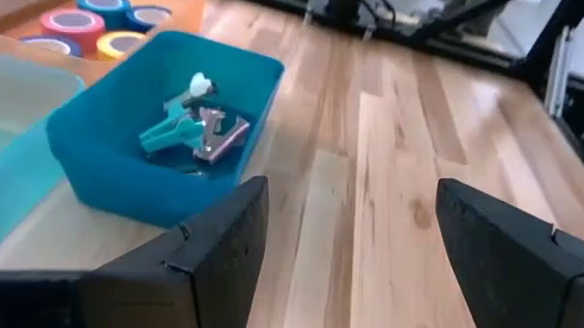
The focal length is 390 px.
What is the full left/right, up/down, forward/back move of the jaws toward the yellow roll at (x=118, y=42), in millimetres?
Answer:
left 231, up 9, forward 329
